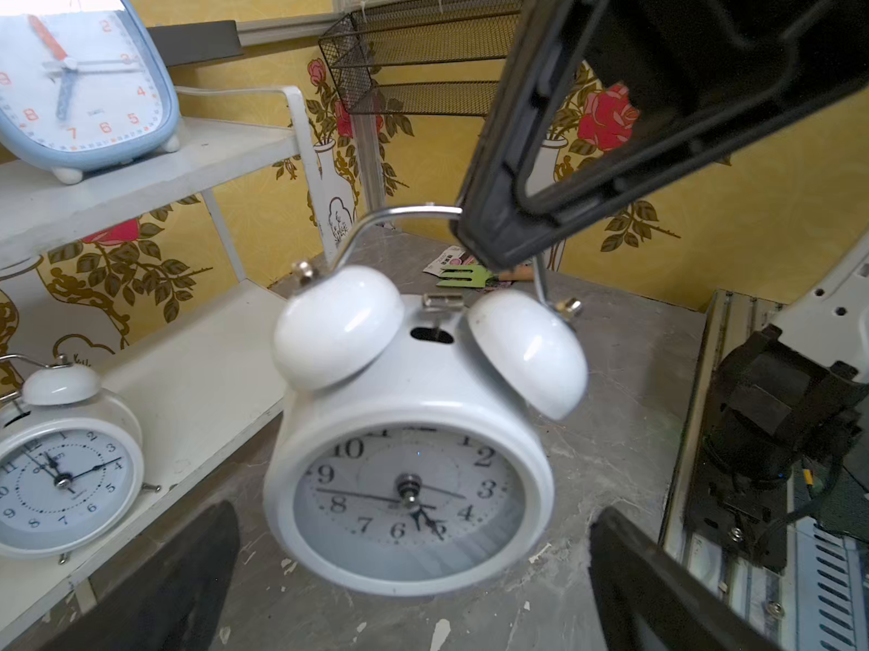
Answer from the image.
<question>Are my finger tips less than 51 cm off from the light blue rounded-square clock? Write 1 for yes and 0 for no.</question>
<answer>1</answer>
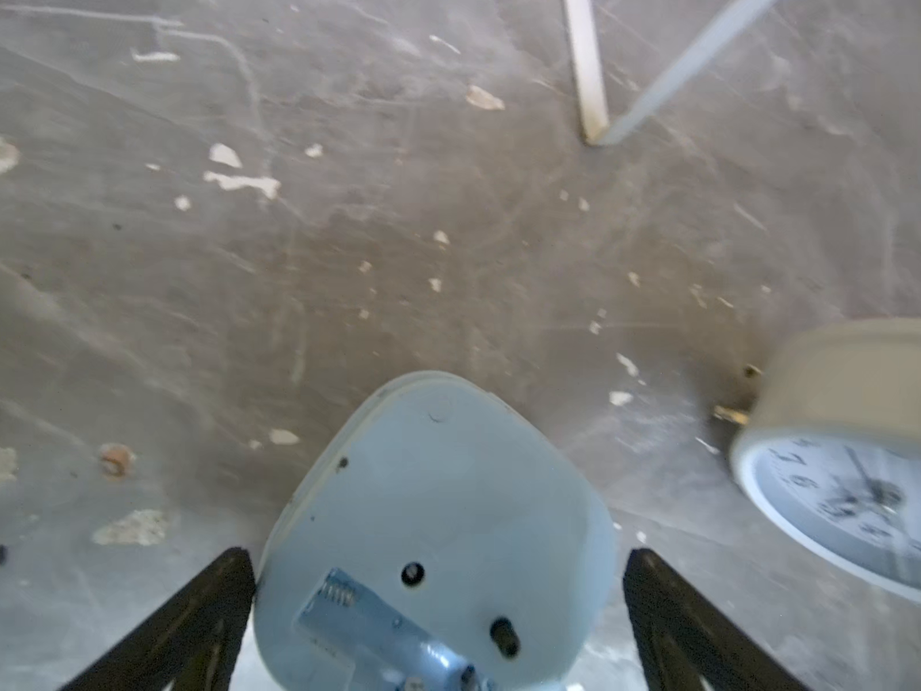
<question>Are my finger tips less than 28 cm off from the clock at 890,447? Write 1 for yes and 0 for no.</question>
<answer>1</answer>
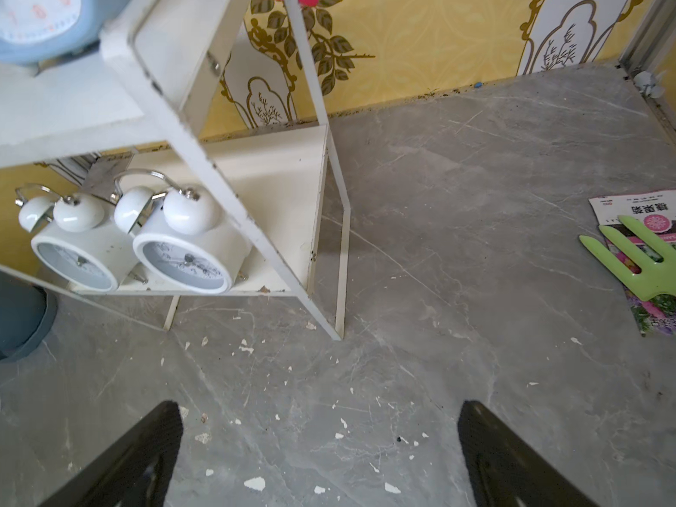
<question>Are my finger tips less than 33 cm off from the round twin-bell clock at 191,244? Write 1 for yes and 0 for no.</question>
<answer>1</answer>
